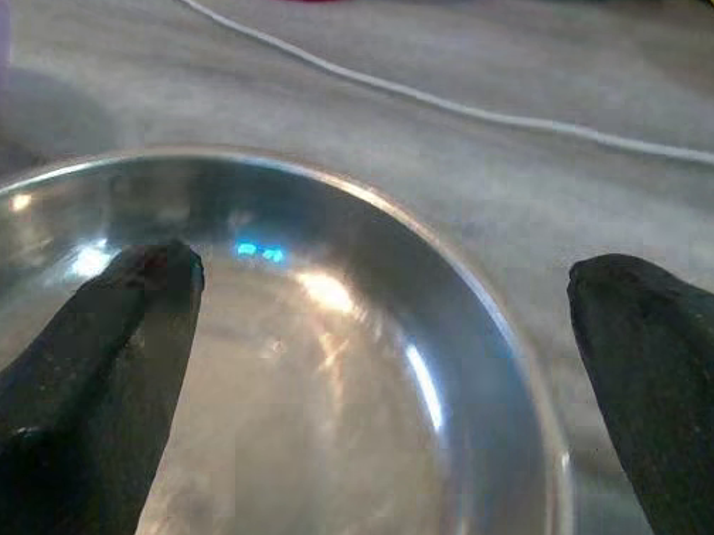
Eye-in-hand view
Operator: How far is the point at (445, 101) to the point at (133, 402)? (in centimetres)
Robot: About 23.5 centimeters, straight-line.
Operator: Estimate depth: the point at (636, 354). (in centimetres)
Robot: It's roughly 8.2 centimeters from the lens.
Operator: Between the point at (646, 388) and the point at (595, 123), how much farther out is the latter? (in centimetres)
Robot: My estimate is 20.0 centimeters.
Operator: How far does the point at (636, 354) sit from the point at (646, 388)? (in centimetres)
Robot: About 0.5 centimeters, straight-line.
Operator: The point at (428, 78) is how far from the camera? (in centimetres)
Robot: The point at (428, 78) sits about 28.8 centimeters away.
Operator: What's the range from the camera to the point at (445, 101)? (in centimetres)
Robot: Around 27.2 centimeters.
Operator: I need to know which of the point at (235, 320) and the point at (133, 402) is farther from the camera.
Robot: The point at (235, 320) lies farther out.
